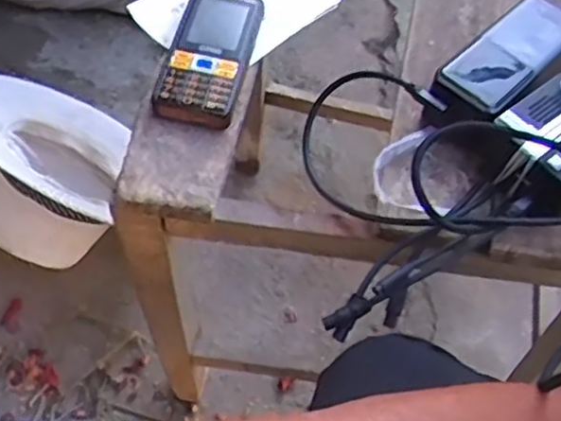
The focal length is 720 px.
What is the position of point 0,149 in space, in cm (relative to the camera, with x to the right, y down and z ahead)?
(-29.7, -6.4, 77.5)

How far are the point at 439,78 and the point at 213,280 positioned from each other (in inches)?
19.65

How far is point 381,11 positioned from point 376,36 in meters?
0.040

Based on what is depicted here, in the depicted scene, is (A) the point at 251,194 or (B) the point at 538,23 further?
(A) the point at 251,194

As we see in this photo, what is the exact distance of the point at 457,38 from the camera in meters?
0.561

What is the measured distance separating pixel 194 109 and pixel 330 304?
47.6cm

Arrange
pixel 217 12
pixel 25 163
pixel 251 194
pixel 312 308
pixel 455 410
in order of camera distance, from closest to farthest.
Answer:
pixel 455 410 → pixel 217 12 → pixel 25 163 → pixel 312 308 → pixel 251 194

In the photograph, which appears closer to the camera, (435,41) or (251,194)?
(435,41)

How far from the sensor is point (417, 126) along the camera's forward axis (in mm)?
532

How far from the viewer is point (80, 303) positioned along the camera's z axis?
884mm

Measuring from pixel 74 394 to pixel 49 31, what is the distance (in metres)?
0.577

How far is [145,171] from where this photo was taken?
496mm

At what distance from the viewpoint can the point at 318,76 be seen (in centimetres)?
109.2

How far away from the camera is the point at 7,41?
113.2 centimetres

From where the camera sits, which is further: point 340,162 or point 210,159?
point 340,162

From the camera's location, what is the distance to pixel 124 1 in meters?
1.119

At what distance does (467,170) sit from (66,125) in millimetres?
621

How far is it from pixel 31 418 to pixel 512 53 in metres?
0.671

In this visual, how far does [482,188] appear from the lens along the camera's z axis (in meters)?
0.495

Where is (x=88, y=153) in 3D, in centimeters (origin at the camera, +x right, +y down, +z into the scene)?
(-25.8, -7.6, 97.7)

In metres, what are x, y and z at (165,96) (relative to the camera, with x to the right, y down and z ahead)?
(-0.079, -0.079, 0.501)

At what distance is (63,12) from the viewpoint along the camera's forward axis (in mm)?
1144

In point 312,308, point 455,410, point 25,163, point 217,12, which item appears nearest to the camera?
point 455,410
